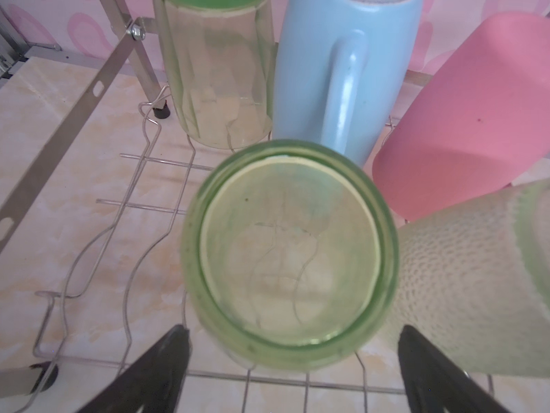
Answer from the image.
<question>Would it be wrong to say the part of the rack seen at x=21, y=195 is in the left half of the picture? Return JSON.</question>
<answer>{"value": "no"}</answer>
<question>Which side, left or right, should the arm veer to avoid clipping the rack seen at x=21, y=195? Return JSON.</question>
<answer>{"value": "right"}</answer>
